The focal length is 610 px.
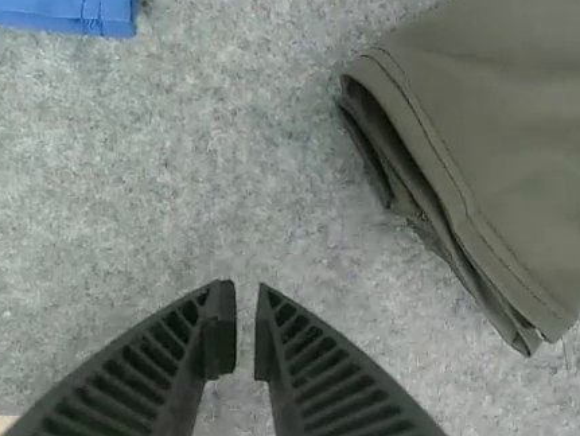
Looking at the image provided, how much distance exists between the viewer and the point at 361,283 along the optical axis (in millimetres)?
287

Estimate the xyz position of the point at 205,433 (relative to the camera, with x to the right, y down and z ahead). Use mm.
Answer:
(-38, 96, 273)

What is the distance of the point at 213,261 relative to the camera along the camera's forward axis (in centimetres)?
26.8

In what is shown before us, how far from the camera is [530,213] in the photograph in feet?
0.922

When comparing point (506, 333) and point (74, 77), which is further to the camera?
point (506, 333)

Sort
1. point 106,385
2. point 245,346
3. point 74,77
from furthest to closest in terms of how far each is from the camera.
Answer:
point 245,346, point 74,77, point 106,385

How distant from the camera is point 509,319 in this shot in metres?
0.285

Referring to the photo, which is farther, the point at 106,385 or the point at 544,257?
the point at 544,257

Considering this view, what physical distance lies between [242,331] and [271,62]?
0.396 ft

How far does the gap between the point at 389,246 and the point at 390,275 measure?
1.4 centimetres

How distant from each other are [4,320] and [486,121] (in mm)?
221

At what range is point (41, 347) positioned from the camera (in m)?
0.249

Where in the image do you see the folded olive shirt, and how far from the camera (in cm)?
[532, 133], 28.1 cm

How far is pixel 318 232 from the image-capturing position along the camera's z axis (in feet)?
0.915

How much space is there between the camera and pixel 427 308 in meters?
0.297

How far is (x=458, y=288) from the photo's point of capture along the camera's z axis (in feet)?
0.987

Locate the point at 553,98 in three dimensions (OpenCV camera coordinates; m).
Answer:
(0.123, -0.056, 0.286)

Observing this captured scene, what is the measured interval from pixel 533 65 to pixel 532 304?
0.110 meters
